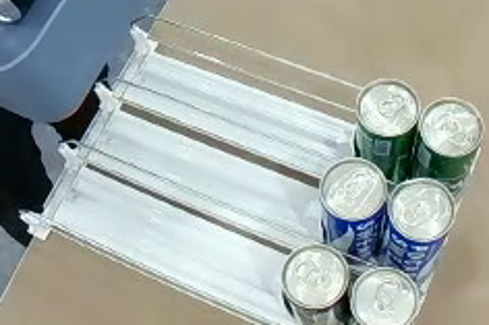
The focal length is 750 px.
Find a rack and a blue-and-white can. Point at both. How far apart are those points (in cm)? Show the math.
Rack: at (191, 176), depth ~ 73.0 cm
Blue-and-white can: at (423, 208), depth ~ 55.6 cm
Offset in the image plane ~ 19.6 cm
Depth offset = 73.0 - 55.6 = 17.4 cm
Total distance = sqrt(offset in the image plane**2 + depth offset**2) = sqrt(19.6**2 + 17.4**2) = 26.2 cm
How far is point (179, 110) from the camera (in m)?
0.762
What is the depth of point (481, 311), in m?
0.660
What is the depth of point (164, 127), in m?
0.758
